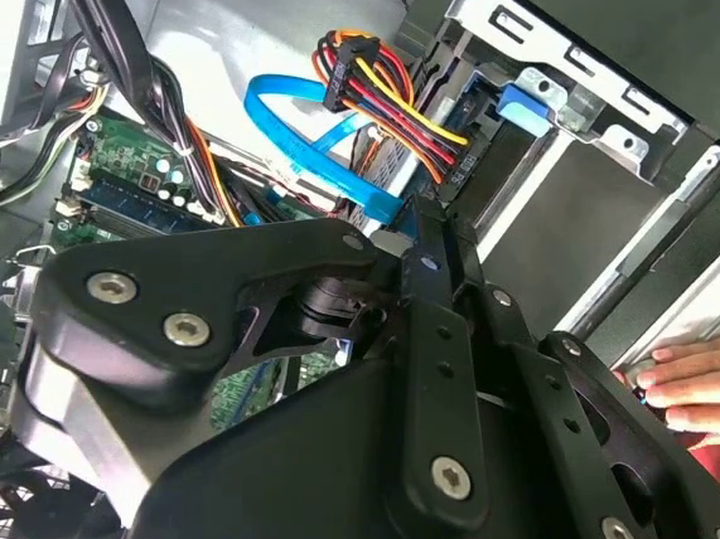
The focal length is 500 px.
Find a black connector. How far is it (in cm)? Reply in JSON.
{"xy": [357, 48], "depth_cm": 15.5}
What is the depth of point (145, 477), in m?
0.061
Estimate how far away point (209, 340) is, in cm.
7.0
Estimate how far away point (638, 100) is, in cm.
14.7
